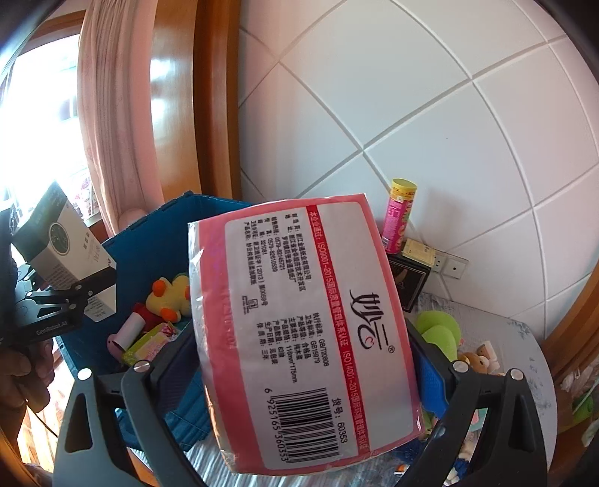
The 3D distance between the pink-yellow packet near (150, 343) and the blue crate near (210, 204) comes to 43.3 cm.
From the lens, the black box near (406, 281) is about 62.8 cm away.
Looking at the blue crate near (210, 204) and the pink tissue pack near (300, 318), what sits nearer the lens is the pink tissue pack.
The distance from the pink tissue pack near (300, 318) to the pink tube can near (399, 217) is 55.7 cm.
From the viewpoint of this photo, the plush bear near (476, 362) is 39.8 cm away.
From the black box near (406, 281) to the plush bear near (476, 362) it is 32.0 cm.
